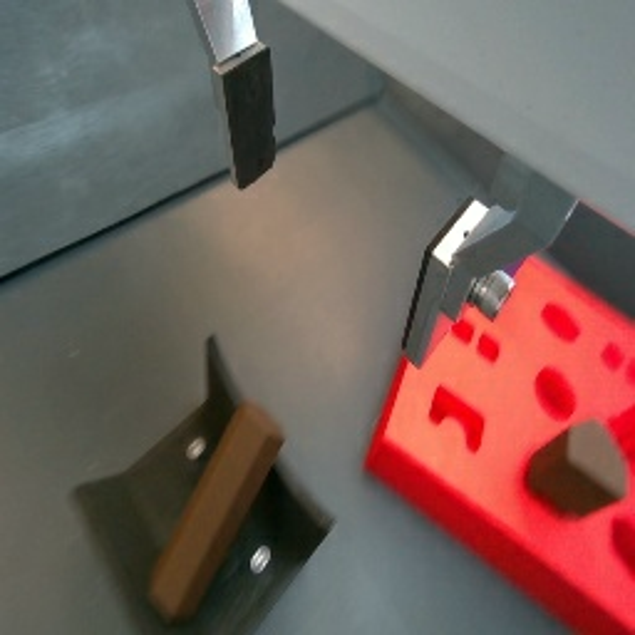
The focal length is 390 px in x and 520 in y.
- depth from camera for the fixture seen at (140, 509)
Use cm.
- Depth: 26.5 centimeters.
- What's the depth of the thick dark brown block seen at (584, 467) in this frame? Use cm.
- About 24.4 centimeters.
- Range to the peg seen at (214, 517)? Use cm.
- Roughly 22.3 centimeters.
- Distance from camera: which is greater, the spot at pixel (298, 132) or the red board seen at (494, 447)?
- The spot at pixel (298, 132) is more distant.
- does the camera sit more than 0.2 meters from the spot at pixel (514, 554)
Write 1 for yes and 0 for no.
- 1
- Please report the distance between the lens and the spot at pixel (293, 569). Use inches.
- It's about 10.6 inches away.
